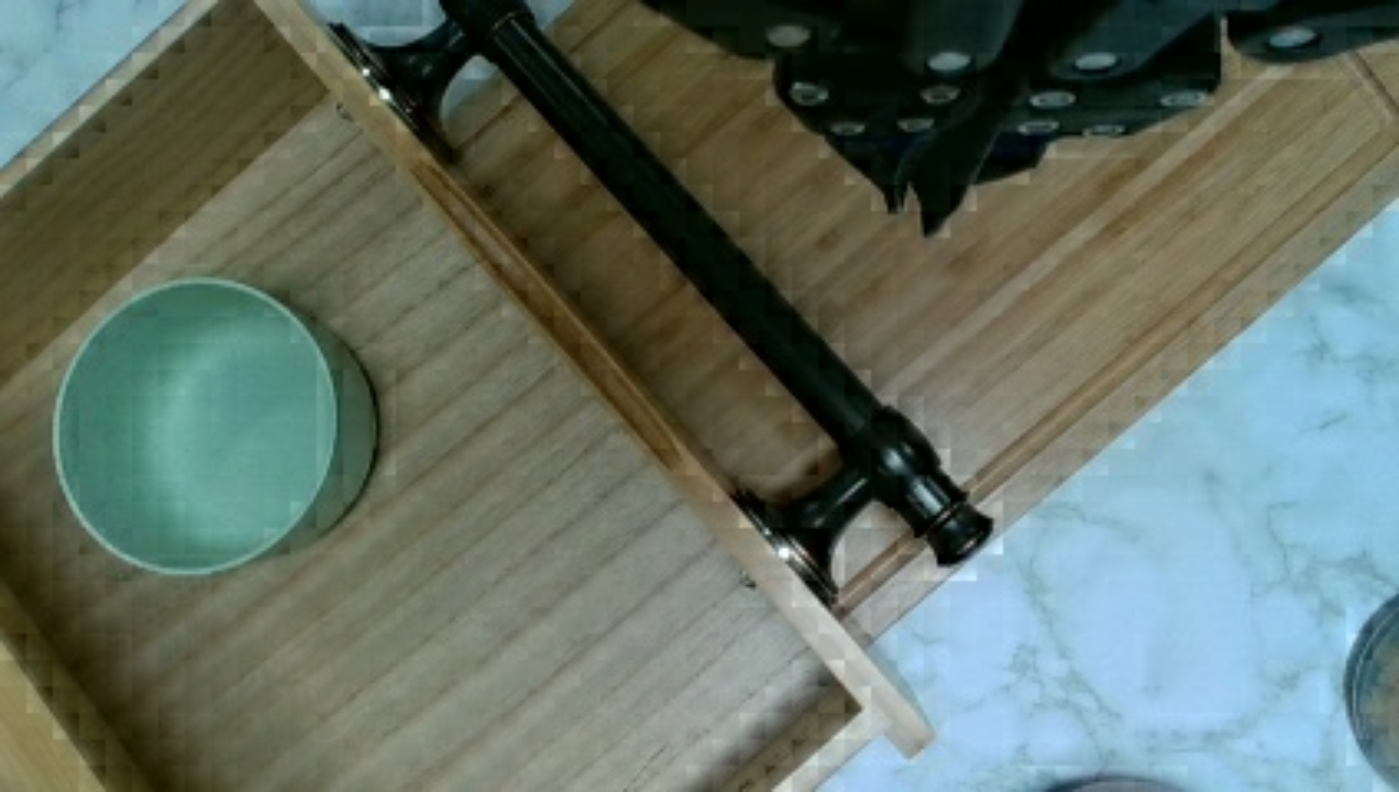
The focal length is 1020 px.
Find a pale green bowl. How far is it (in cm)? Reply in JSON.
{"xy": [206, 427], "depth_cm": 43.1}
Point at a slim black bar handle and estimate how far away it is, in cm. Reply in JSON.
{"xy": [711, 272], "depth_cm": 36.6}
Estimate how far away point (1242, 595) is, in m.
0.422
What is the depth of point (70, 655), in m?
0.432
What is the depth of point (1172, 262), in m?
0.422
